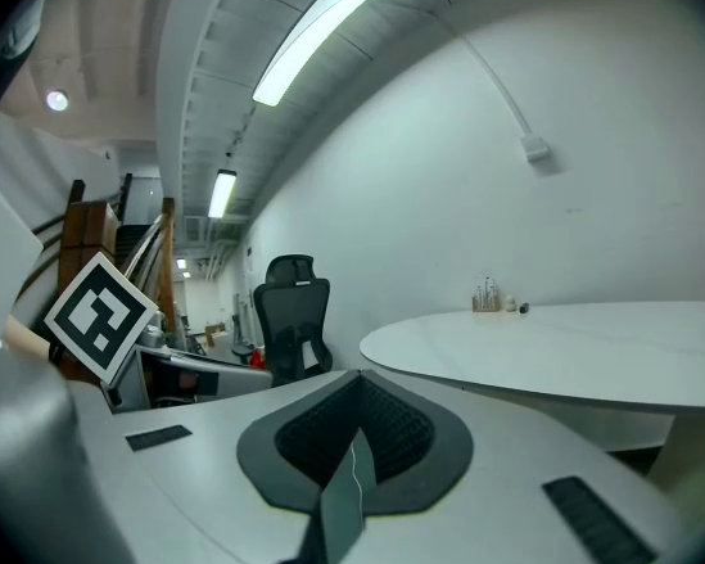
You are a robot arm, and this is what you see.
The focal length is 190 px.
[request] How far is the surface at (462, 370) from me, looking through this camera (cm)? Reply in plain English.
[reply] From the lens, the surface at (462, 370) is about 29.7 centimetres away.
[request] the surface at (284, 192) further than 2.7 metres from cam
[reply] no
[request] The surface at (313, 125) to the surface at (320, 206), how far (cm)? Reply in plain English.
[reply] A straight line from the surface at (313, 125) to the surface at (320, 206) would be 91.4 centimetres long.
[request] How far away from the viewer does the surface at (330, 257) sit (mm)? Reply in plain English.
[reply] Relative to the camera, the surface at (330, 257) sits at a depth of 1410 millimetres.
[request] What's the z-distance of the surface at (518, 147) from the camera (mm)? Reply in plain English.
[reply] Relative to the camera, the surface at (518, 147) sits at a depth of 504 millimetres.
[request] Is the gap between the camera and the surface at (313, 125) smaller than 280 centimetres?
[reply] yes
